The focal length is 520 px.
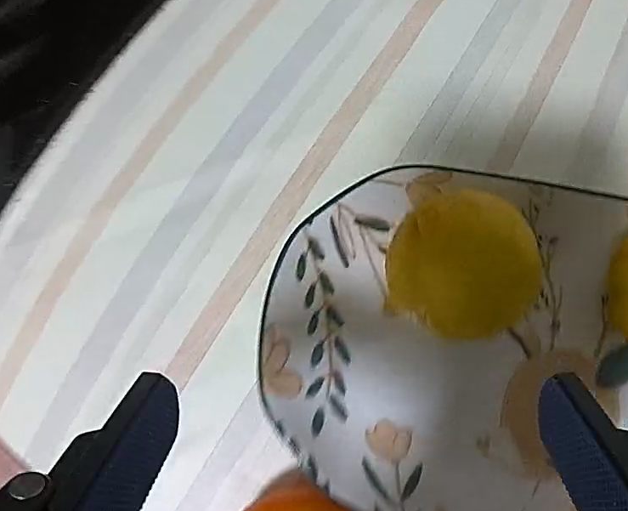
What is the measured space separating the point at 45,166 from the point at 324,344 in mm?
193

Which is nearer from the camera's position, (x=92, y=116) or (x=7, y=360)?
(x=7, y=360)

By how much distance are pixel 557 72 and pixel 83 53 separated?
0.29 m

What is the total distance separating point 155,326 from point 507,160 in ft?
0.66

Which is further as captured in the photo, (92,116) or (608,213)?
(92,116)

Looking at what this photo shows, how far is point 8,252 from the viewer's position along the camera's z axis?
26.6 centimetres

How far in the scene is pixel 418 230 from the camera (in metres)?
0.19

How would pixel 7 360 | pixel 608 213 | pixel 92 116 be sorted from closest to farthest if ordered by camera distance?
pixel 608 213 → pixel 7 360 → pixel 92 116

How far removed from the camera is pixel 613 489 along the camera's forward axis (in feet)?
0.24

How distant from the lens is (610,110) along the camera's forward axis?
0.26 meters

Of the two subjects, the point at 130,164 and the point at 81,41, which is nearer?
the point at 130,164

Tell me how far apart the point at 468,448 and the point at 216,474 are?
0.392ft

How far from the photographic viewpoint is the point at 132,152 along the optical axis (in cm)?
27.4

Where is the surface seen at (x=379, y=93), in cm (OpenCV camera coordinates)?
(3.5, -8.8, 27.3)

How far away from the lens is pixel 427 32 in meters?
0.28

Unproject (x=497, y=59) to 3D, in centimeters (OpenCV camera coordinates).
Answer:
(10.5, -11.4, 27.4)

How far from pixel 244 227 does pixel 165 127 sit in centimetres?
7.6

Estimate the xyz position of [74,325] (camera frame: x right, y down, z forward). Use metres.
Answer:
(-0.127, 0.037, 0.255)

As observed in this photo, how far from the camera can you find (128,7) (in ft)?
0.98

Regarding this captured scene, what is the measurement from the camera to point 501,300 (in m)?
0.19

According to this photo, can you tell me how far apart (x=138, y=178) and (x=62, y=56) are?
111 mm

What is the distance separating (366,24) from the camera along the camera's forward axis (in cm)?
28.4

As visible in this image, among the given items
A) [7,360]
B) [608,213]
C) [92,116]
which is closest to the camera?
[608,213]
